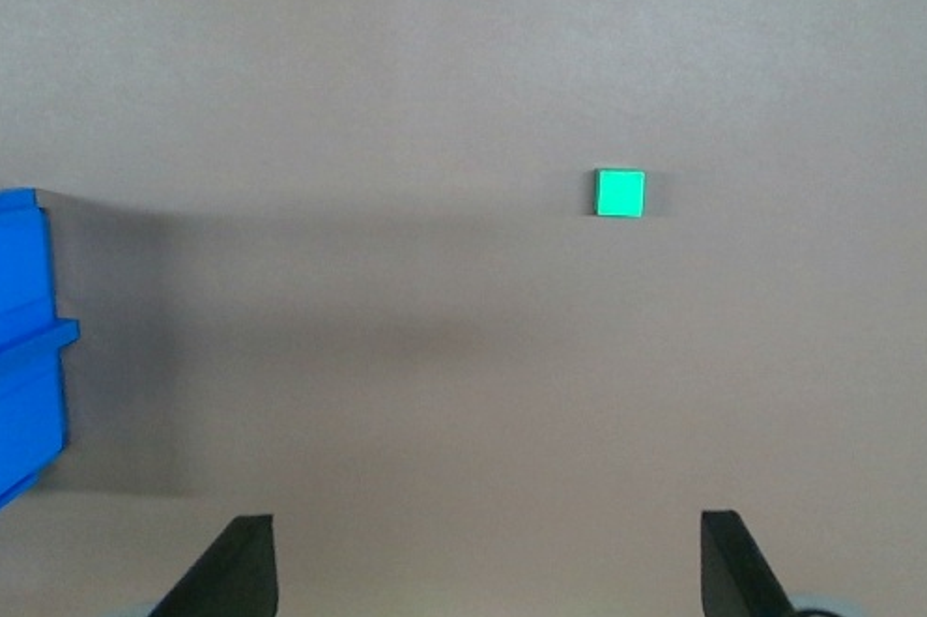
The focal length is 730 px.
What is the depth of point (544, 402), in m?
0.649
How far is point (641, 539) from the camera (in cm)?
67.6
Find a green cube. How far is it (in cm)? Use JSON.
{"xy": [617, 186], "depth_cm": 57.2}
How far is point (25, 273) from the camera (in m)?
0.592
